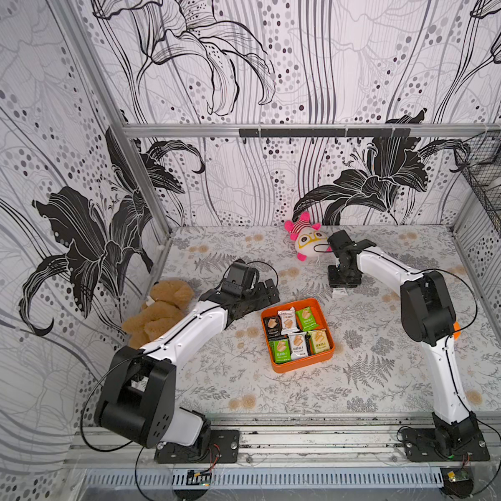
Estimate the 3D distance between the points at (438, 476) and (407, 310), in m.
0.430
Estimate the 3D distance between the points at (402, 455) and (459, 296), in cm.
54.3
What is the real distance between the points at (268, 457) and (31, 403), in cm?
53.7
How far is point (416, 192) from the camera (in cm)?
115.6
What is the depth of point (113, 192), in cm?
91.8
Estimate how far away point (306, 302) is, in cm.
100.8
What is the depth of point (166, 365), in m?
0.443
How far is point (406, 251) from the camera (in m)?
1.166
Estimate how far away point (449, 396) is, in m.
0.639
